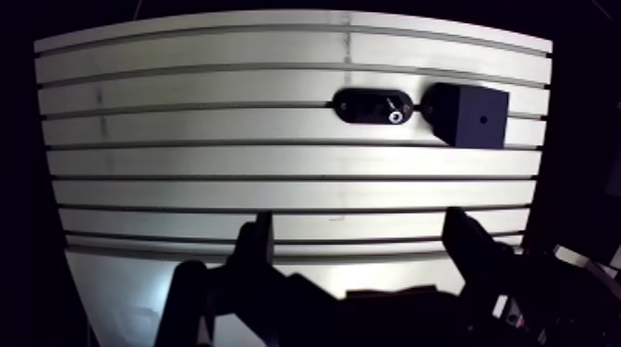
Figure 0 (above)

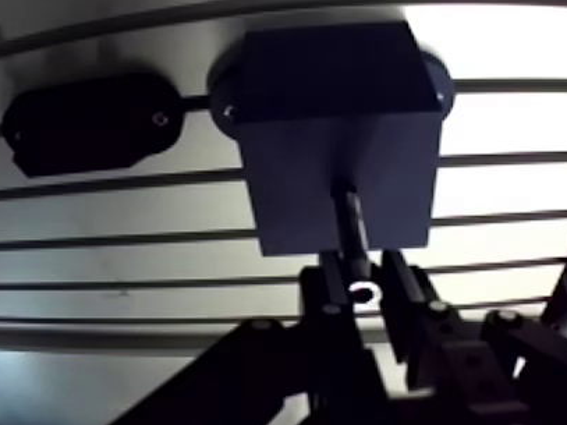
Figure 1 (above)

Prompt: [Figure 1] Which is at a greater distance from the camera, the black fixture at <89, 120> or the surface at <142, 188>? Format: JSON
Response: {"answer": "surface at <142, 188>"}

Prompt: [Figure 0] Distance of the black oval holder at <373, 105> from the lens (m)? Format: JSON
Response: {"answer_m": 0.435}

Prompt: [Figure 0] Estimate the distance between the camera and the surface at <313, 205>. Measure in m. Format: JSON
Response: {"answer_m": 0.496}

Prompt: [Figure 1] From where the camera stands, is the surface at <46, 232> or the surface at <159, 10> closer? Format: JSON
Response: {"answer": "surface at <159, 10>"}

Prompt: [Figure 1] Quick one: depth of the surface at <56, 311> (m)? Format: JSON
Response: {"answer_m": 0.411}

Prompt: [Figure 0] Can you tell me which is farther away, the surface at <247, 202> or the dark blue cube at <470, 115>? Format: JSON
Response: {"answer": "surface at <247, 202>"}

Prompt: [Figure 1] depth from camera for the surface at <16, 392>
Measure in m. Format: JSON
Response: {"answer_m": 0.524}

